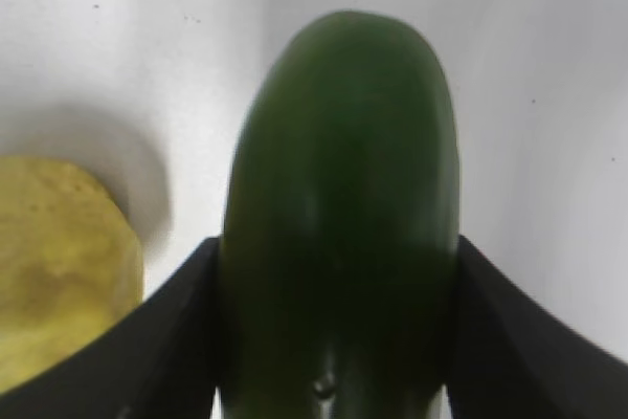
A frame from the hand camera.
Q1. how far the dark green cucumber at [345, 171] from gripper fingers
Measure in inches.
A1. That's about 1.7 inches.

